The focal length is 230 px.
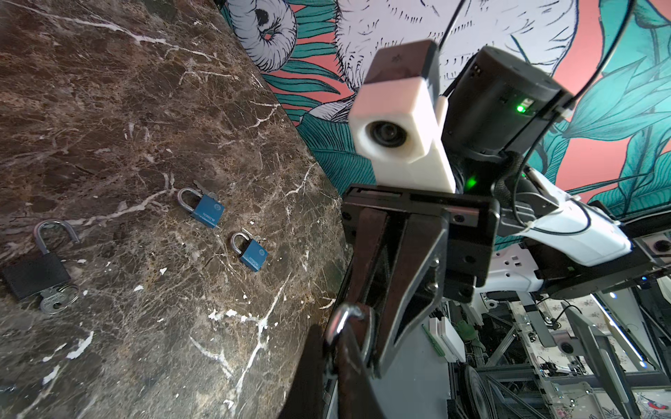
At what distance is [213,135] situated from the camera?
41.6cm

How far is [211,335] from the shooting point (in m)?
0.290

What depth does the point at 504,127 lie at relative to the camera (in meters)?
0.168

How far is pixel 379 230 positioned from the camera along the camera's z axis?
0.144 meters

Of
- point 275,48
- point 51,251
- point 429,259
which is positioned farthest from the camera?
point 275,48

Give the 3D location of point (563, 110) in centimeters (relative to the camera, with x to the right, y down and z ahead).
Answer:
(16.6, -6.1, 16.6)

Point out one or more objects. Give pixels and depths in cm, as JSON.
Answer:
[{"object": "shut blue lock", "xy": [205, 210], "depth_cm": 33.5}]

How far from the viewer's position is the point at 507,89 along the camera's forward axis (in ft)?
0.517

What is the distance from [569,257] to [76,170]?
57.6 centimetres

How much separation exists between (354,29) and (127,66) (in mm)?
476

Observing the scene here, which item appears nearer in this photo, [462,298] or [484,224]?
[484,224]

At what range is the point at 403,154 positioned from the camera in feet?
0.373

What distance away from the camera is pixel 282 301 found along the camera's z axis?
15.39 inches

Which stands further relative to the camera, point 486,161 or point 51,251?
point 51,251

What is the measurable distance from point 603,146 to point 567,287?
15.65 inches

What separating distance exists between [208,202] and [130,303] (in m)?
0.143

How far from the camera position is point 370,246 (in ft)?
0.460

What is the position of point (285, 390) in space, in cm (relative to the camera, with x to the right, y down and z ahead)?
(-6.1, 25.0, 33.3)
